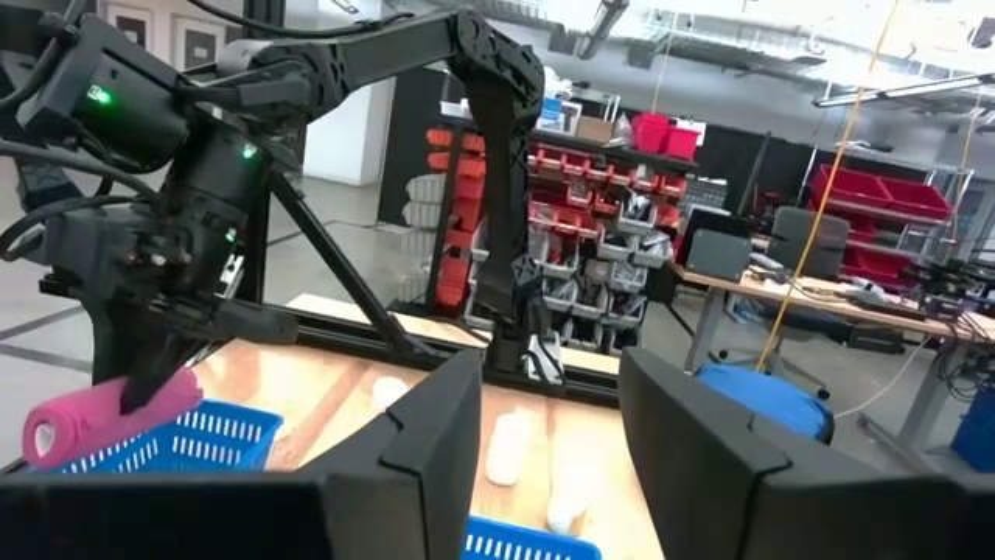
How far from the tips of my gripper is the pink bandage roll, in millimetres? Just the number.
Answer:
340
